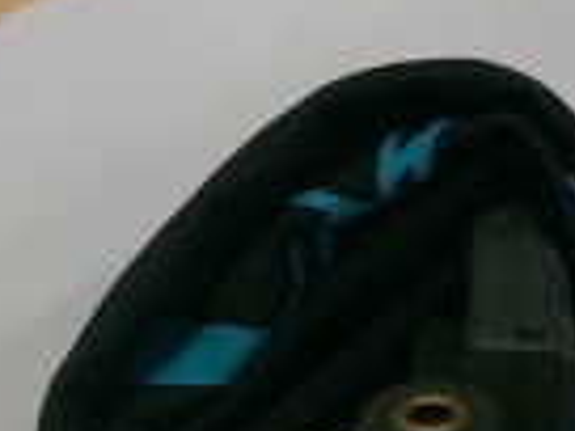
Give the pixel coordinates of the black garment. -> <293, 280>
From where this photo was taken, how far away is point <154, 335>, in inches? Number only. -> 5.6
